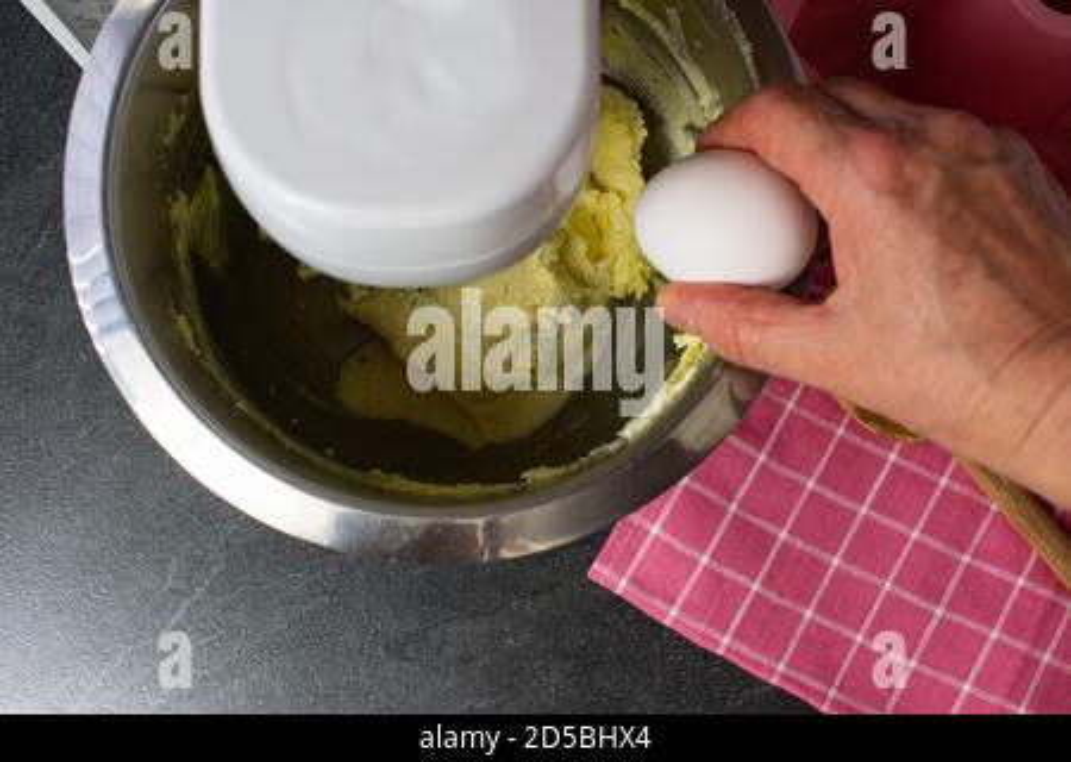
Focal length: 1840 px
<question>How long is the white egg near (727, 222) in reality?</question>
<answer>56 mm.</answer>
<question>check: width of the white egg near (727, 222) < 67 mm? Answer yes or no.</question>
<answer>Yes.</answer>
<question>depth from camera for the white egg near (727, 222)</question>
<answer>559 mm.</answer>
